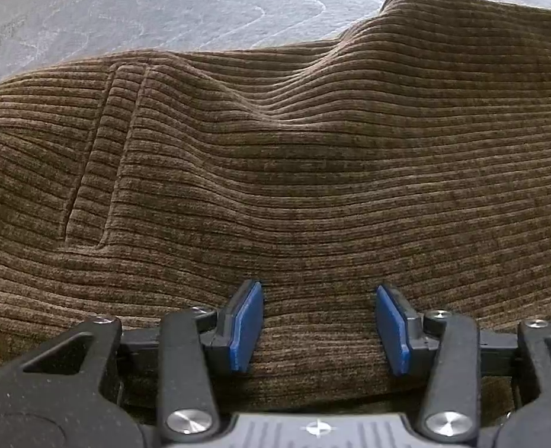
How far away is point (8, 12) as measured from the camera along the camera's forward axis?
44.8cm

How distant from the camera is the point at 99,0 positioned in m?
0.419

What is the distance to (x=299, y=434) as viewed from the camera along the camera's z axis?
64 mm

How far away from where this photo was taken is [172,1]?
39.3 cm

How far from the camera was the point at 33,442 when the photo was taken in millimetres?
56

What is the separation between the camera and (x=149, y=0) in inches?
15.75
